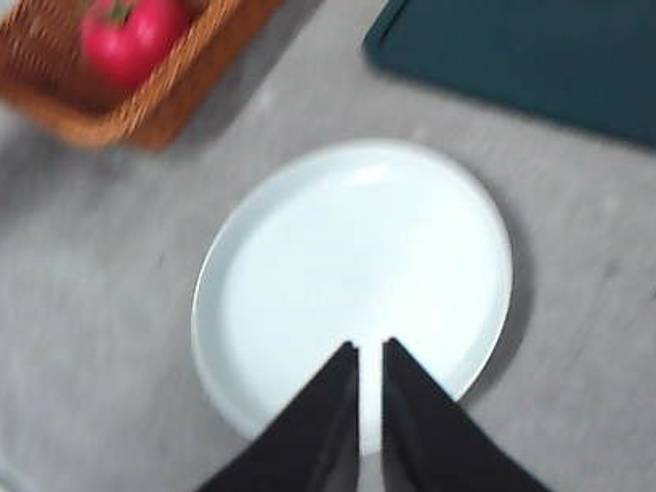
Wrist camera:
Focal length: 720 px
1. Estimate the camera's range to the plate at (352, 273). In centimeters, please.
42.2
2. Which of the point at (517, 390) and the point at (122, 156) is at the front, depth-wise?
point at (517, 390)
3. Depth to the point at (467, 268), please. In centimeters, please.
39.4
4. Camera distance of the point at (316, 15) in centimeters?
53.4
